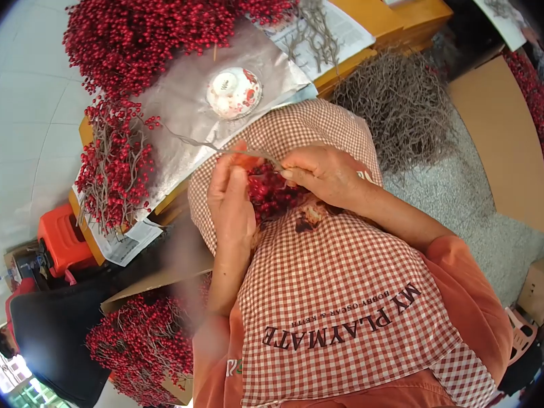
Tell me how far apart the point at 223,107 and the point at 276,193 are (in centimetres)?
19.6

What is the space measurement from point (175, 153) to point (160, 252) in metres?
0.908

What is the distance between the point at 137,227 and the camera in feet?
2.225

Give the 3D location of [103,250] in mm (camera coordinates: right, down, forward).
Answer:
(-808, 226, 745)

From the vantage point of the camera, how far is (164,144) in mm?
440

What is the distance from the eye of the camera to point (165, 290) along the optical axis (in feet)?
2.463

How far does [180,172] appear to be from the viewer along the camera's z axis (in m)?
0.445

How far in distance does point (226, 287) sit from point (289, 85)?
383 mm

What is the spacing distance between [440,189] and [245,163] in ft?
3.193

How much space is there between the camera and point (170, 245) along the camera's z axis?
43.06 inches

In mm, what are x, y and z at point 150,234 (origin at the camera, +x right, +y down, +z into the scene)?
(-475, 118, 714)

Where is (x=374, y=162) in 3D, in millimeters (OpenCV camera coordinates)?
(291, -117, 537)

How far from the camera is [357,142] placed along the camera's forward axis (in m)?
0.522

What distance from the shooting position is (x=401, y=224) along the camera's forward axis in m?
0.251

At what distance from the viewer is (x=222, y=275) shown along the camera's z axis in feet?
0.995

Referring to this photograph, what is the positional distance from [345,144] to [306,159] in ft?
1.033

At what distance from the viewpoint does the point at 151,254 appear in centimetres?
113.5

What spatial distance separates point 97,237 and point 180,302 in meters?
0.583
